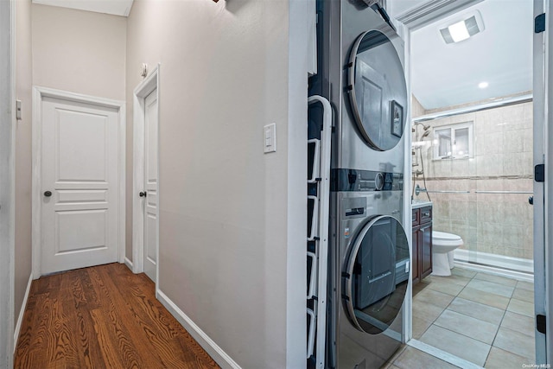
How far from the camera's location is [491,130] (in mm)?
3248

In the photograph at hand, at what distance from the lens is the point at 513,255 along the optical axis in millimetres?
3006

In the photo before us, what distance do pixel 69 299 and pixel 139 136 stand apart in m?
1.70

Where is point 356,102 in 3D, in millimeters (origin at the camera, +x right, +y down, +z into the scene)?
(348, -357, 1103)

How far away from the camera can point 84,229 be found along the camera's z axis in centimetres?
306

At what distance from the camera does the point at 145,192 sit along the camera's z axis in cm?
283

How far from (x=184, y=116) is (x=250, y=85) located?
82 cm

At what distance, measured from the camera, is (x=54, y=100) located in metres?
2.88

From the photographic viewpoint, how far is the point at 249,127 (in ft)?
4.01

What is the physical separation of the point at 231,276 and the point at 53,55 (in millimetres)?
3346

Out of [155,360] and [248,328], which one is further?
[155,360]

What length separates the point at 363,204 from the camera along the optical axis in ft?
3.93

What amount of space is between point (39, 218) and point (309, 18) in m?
3.37

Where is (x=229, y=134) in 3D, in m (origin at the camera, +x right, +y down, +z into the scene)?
(-0.25, -0.27, 1.37)

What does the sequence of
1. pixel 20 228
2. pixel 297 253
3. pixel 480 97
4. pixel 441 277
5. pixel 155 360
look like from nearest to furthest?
pixel 297 253, pixel 155 360, pixel 20 228, pixel 441 277, pixel 480 97

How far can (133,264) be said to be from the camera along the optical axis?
284 centimetres

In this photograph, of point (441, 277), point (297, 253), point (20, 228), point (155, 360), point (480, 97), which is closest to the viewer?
point (297, 253)

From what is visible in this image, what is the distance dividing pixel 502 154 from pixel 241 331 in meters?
3.71

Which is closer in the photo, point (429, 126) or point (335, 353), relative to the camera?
point (335, 353)

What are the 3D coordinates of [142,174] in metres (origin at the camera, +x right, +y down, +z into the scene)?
(-1.53, -0.11, 2.88)

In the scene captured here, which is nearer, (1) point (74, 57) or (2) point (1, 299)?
(2) point (1, 299)

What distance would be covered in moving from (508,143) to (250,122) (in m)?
3.53

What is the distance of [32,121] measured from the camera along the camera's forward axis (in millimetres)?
2658
